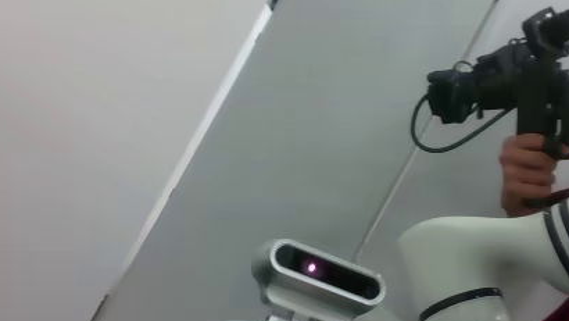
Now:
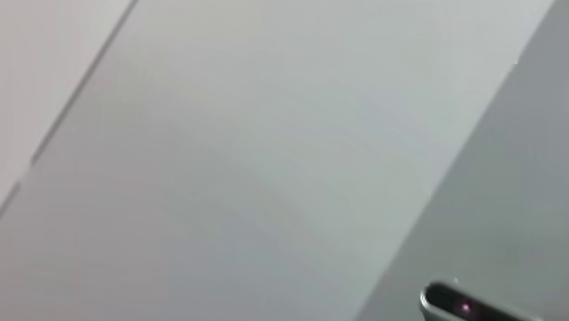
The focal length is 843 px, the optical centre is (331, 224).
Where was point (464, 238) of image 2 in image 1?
[268, 139]
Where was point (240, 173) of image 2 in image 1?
[1, 81]
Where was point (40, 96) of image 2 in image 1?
out of view
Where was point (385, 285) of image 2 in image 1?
[191, 191]
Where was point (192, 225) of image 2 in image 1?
out of view
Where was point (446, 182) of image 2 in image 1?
[247, 83]
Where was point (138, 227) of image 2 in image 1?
out of view
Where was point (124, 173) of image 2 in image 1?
out of view
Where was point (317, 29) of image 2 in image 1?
out of view
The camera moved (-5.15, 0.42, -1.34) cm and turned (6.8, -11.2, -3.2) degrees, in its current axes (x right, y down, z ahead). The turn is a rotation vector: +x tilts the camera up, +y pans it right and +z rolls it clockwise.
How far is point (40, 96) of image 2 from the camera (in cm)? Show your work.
Same point in image 1: out of view, so can't triangulate
Depth ≈ 88.3 cm
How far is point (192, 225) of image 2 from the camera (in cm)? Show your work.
Same point in image 1: out of view, so can't triangulate
Depth ≈ 92.9 cm
